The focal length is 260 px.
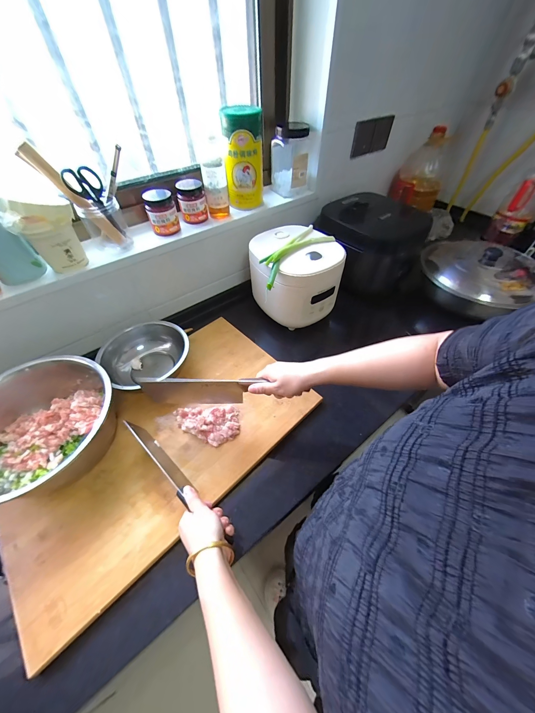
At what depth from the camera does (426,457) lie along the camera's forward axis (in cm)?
19.9

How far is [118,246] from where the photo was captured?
60.9cm

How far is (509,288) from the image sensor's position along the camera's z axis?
2.196 ft

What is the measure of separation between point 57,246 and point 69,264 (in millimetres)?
42

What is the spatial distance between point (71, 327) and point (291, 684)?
33.38 inches

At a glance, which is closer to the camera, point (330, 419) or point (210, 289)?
point (330, 419)

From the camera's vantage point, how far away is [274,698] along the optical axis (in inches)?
8.94

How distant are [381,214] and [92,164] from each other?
75.4 cm

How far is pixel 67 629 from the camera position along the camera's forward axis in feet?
1.197

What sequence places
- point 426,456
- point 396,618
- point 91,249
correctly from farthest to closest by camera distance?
point 91,249 → point 426,456 → point 396,618

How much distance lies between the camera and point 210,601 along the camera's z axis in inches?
11.33

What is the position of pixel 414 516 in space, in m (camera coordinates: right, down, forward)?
(0.101, 0.111, 0.179)

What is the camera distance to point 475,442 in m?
0.182

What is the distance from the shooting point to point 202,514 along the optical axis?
0.363 m

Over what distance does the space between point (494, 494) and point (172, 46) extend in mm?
1013

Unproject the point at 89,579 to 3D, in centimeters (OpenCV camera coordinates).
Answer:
(-27.4, 34.3, 39.9)

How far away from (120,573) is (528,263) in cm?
131.1

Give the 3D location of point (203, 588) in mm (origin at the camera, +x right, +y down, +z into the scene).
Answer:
(-75, 268, 300)

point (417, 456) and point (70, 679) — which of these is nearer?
point (417, 456)

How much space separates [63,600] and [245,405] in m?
0.408

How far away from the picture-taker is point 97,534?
43.4 centimetres

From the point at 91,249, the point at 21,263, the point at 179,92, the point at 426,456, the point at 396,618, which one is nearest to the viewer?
the point at 396,618
